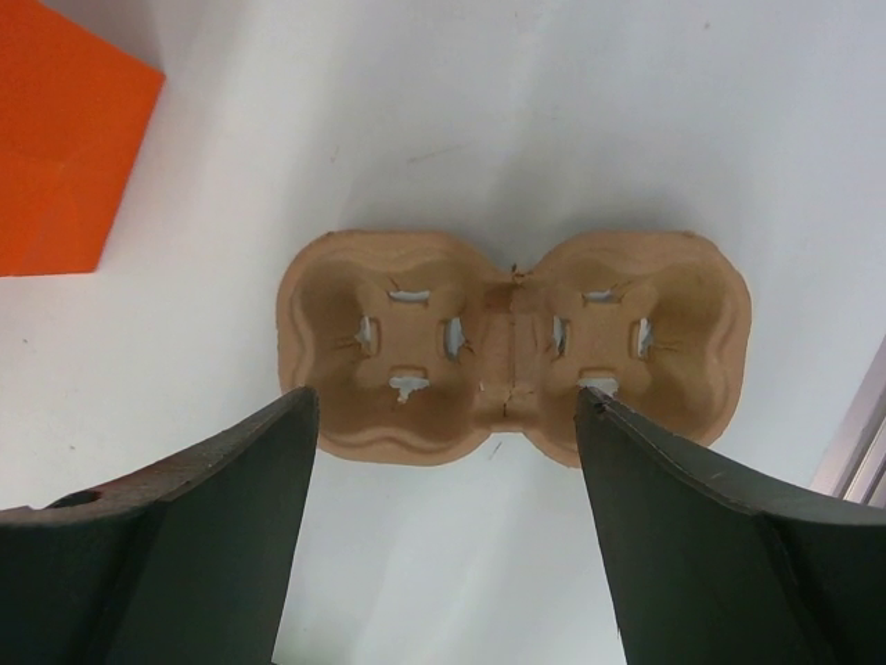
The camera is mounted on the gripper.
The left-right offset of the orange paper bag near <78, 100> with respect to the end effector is 6 inches left.
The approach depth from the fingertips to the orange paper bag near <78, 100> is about 6 inches.
